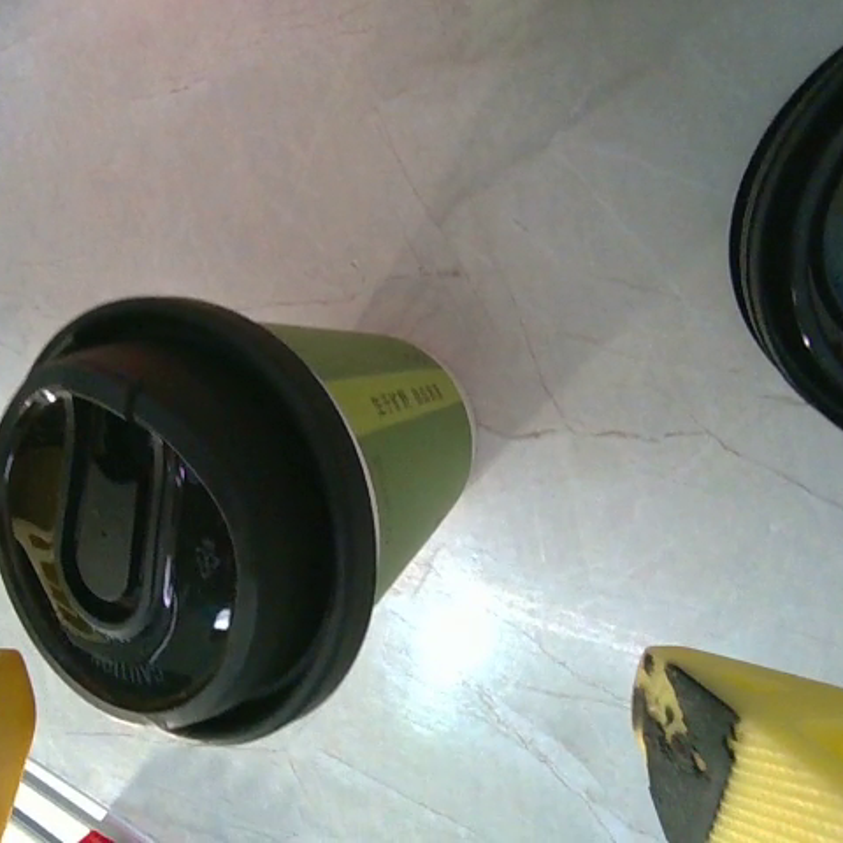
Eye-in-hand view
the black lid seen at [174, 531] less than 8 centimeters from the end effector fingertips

yes

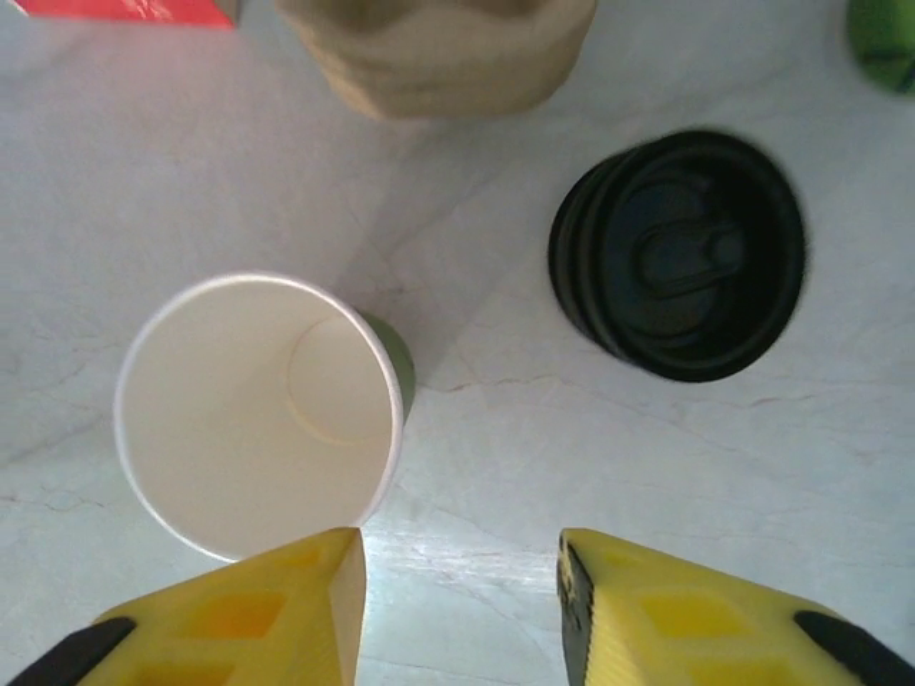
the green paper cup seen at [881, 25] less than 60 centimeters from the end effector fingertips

yes

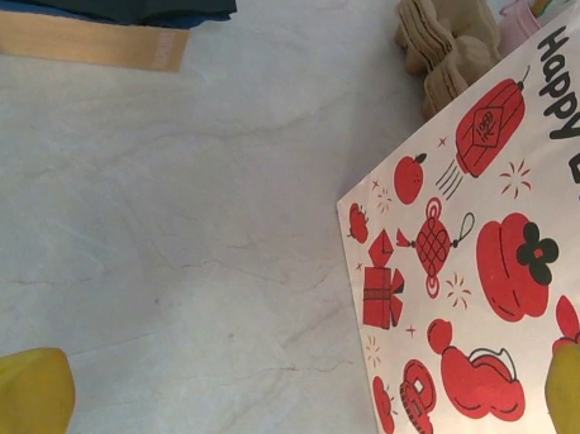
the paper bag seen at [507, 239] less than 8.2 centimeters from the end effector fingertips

no

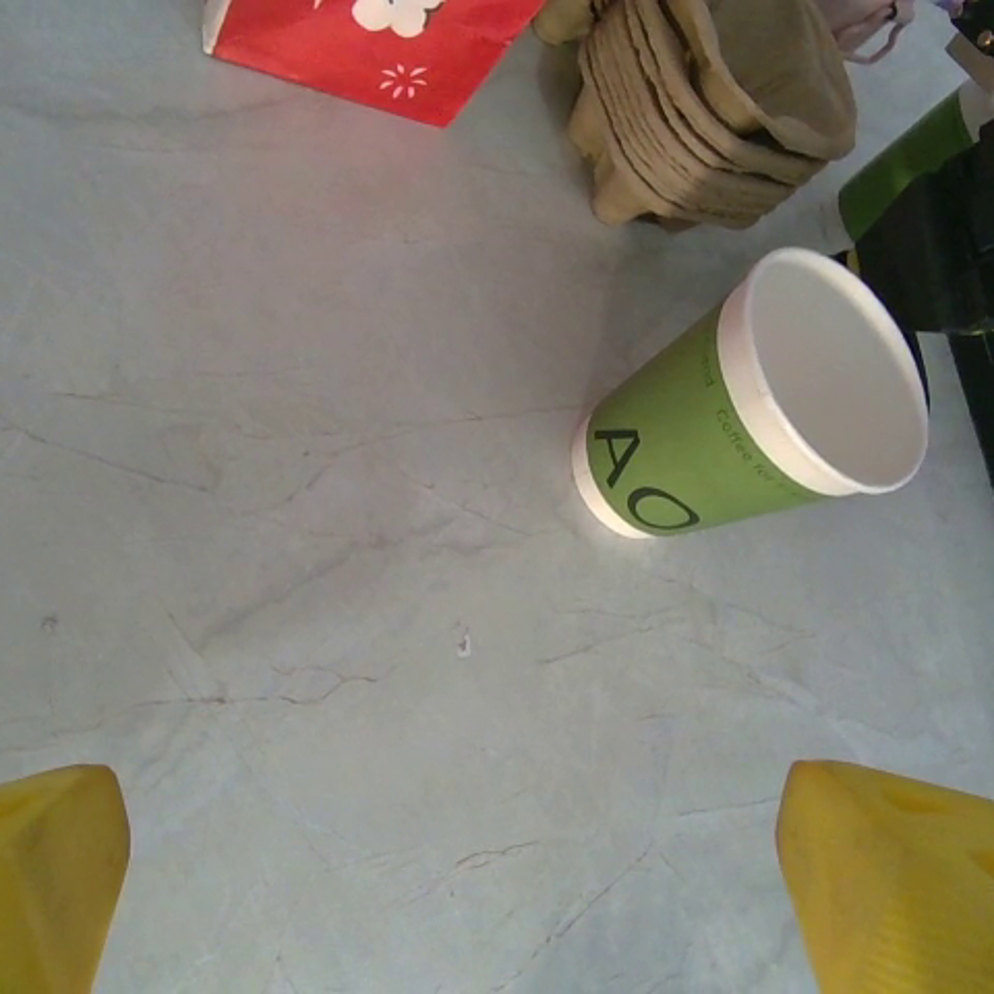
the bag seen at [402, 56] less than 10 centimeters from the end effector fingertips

no

